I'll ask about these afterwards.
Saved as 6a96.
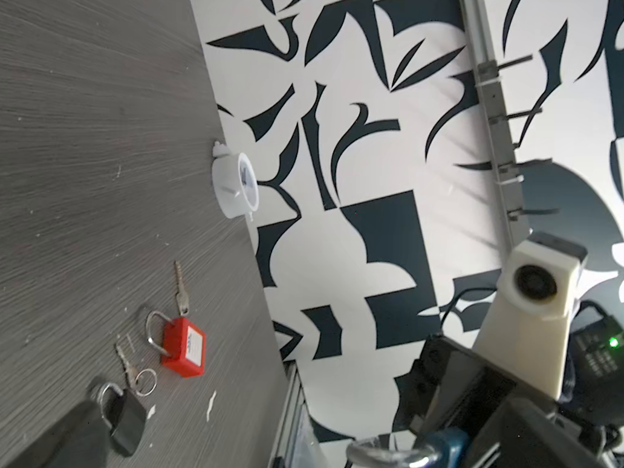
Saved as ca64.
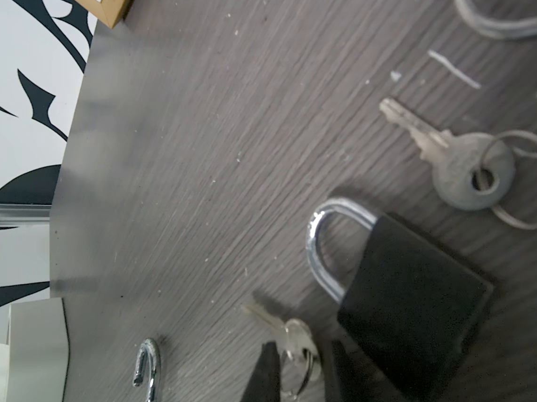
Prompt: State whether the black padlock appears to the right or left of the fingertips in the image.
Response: Right

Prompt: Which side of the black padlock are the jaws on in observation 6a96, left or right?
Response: Right

